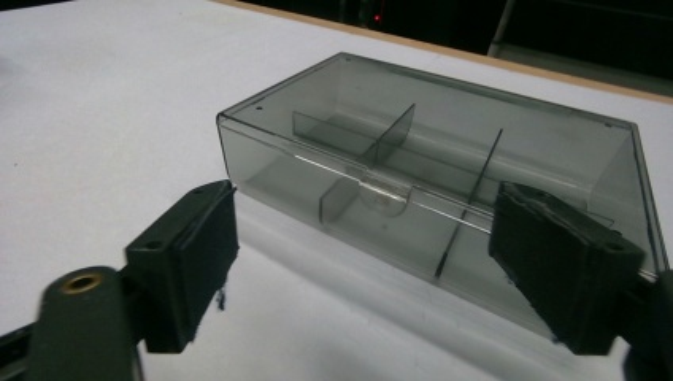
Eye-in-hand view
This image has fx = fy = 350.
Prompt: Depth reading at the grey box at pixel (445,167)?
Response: roughly 22.0 cm

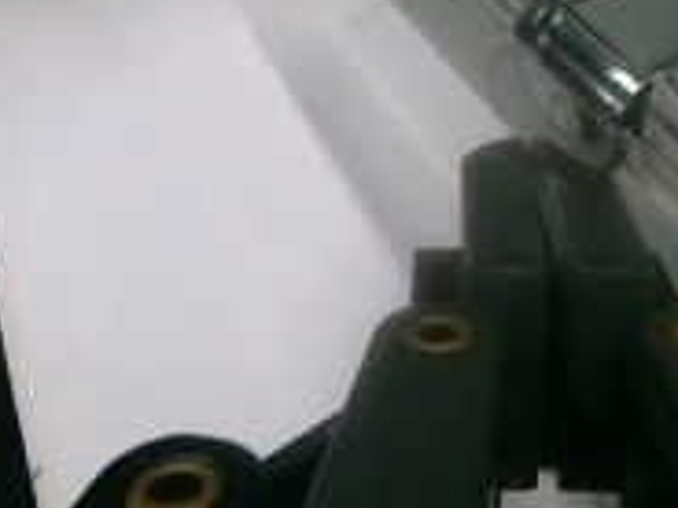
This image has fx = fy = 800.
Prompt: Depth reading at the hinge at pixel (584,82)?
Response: roughly 8.3 cm

